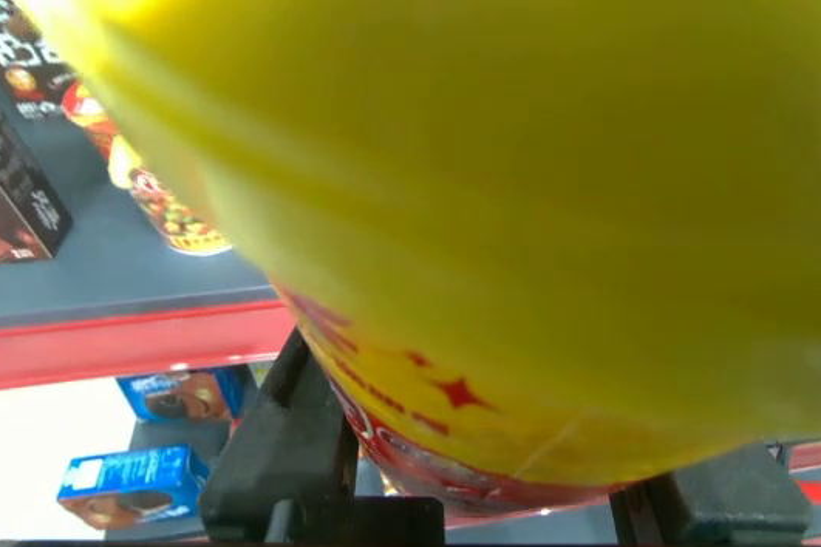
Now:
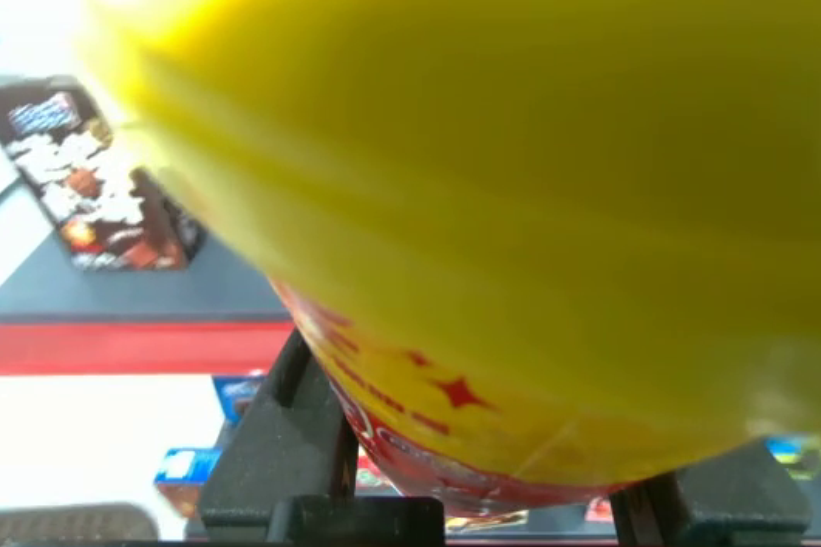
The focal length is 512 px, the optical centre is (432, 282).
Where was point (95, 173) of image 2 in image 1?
out of view
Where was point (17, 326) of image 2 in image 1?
out of view
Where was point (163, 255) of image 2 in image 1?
[17, 246]
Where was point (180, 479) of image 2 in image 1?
[89, 490]
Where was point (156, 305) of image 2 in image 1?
[17, 306]
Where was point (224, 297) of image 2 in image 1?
[103, 288]
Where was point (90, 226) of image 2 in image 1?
out of view
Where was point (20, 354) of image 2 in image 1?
out of view
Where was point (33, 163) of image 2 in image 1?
out of view
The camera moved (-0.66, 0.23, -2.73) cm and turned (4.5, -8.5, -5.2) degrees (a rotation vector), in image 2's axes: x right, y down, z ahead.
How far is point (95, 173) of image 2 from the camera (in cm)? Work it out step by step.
Same point in image 1: out of view, so can't triangulate
Depth ≈ 33.3 cm
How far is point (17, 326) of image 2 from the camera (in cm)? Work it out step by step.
Same point in image 1: out of view, so can't triangulate
Depth ≈ 36.1 cm
